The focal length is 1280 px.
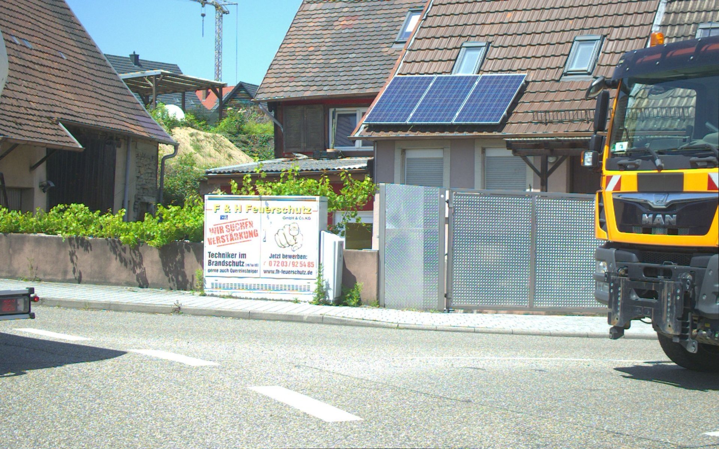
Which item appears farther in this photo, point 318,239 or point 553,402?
point 318,239

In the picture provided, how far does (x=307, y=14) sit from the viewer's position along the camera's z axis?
32428 mm

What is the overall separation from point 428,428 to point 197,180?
2876 cm

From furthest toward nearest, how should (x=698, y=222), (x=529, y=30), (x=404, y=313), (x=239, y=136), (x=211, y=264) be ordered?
(x=239, y=136), (x=529, y=30), (x=211, y=264), (x=404, y=313), (x=698, y=222)

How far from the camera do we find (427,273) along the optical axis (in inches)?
766

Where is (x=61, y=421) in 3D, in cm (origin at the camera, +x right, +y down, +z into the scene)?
(-198, 134, 860)

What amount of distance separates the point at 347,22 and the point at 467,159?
8005 millimetres

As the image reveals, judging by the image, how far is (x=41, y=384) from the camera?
1023 centimetres

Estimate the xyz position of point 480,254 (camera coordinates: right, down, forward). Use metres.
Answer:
(1.88, 0.53, 19.56)

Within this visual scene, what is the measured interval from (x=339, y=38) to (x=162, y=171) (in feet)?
22.0

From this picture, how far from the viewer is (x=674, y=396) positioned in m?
10.5

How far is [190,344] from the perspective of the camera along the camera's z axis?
45.1 ft

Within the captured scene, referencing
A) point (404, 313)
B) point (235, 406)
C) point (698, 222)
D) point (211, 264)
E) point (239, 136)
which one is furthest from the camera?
point (239, 136)

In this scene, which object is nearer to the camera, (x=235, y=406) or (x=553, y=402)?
(x=235, y=406)

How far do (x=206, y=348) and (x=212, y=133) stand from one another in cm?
3595

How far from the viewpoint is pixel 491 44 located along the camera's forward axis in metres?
26.5

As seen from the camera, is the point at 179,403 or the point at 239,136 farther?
the point at 239,136

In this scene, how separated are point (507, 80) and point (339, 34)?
23.7 feet

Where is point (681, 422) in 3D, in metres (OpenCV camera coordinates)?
(2.28, 1.41, 9.01)

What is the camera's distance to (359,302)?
19244 millimetres

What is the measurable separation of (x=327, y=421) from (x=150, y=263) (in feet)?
40.1

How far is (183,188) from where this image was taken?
3681cm

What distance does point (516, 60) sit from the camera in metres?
26.0
